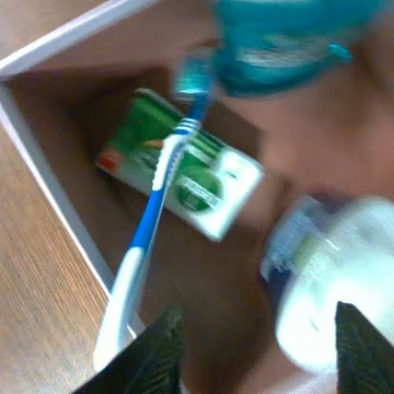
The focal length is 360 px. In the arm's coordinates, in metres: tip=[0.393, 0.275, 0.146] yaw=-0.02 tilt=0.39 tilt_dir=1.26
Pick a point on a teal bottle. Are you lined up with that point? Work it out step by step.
Teal bottle: pixel (280, 44)
Spot straight below the gripper: (225, 234)
Gap right in the picture: about 0.018 m
Gap up in the picture: about 0.093 m
Picture right, in the arm's axes = (cos(yaw), sin(yaw)) = (cos(-0.02), sin(-0.02)) = (1.000, -0.020)
Picture up, in the arm's axes = (-sin(yaw), cos(yaw)) = (0.020, 1.000)
Move = gap right * picture right + gap up * picture up = 0.018 * (1.000, -0.020) + 0.093 * (0.020, 1.000) = (0.020, 0.093) m
Goal = tip + move = (0.393, 0.275) + (0.020, 0.093) = (0.413, 0.368) m
Length of the move = sqrt(0.020^2 + 0.093^2) = 0.095 m
Lined up (within 0.02 m)? 0.095 >= 0.02, so no
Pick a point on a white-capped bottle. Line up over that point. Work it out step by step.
White-capped bottle: pixel (363, 290)
Spot straight below the gripper: (225, 234)
Gap right in the picture: about 0.047 m
Gap up in the picture: about -0.002 m
Picture right, in the arm's axes = (cos(yaw), sin(yaw)) = (cos(-0.02), sin(-0.02)) = (1.000, -0.020)
Picture up, in the arm's axes = (-sin(yaw), cos(yaw)) = (0.020, 1.000)
Move = gap right * picture right + gap up * picture up = 0.047 * (1.000, -0.020) + (-0.002) * (0.020, 1.000) = (0.047, -0.003) m
Goal = tip + move = (0.393, 0.275) + (0.047, -0.003) = (0.440, 0.272) m
Length of the move = sqrt(0.047^2 + (-0.003)^2) = 0.047 m
Lined up to begin with (within 0.02 m)? 0.047 >= 0.02, so no
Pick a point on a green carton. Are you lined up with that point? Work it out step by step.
Green carton: pixel (185, 165)
Spot straight below the gripper: (225, 234)
Gap right in the picture: about -0.025 m
Gap up in the picture: about 0.047 m
Picture right, in the arm's axes = (cos(yaw), sin(yaw)) = (cos(-0.02), sin(-0.02)) = (1.000, -0.020)
Picture up, in the arm's axes = (-sin(yaw), cos(yaw)) = (0.020, 1.000)
Move = gap right * picture right + gap up * picture up = -0.025 * (1.000, -0.020) + 0.047 * (0.020, 1.000) = (-0.024, 0.048) m
Goal = tip + move = (0.393, 0.275) + (-0.024, 0.048) = (0.369, 0.323) m
Length of the move = sqrt((-0.024)^2 + 0.048^2) = 0.054 m
Lined up (within 0.02 m)? 0.054 >= 0.02, so no
